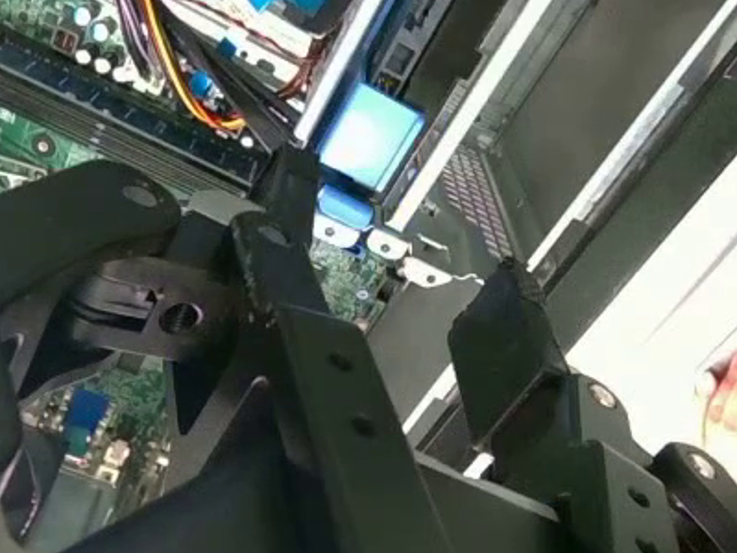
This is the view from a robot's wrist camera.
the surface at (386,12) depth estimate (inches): 8
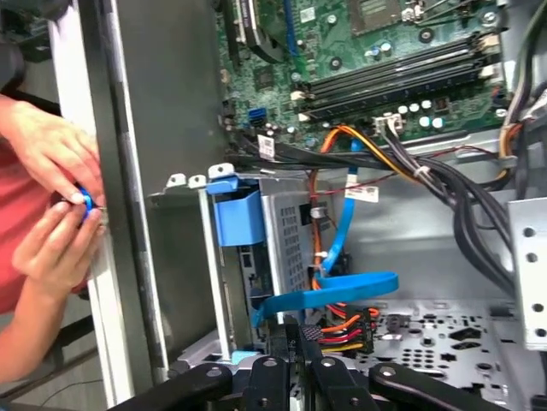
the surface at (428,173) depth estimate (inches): 9
